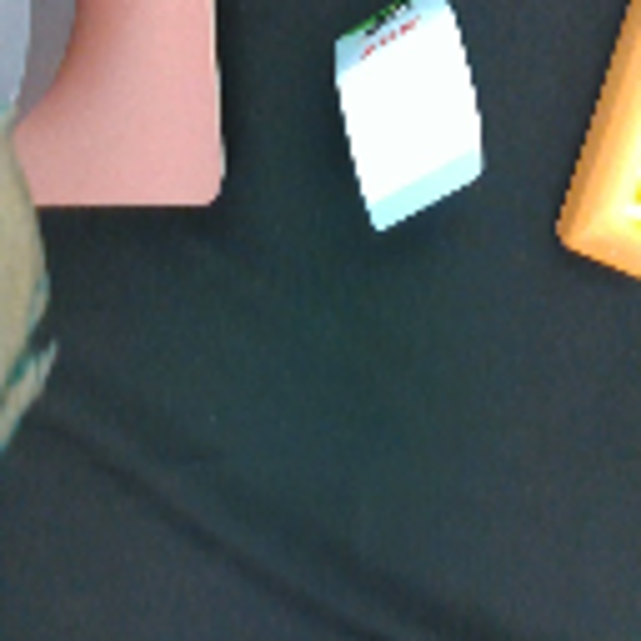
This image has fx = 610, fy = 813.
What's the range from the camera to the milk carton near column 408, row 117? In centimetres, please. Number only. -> 24.5
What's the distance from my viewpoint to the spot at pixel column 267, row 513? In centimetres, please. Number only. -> 37.0
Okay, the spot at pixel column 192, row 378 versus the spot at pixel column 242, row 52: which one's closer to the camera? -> spot at pixel column 242, row 52
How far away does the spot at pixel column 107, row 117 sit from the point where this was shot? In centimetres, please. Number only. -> 28.0
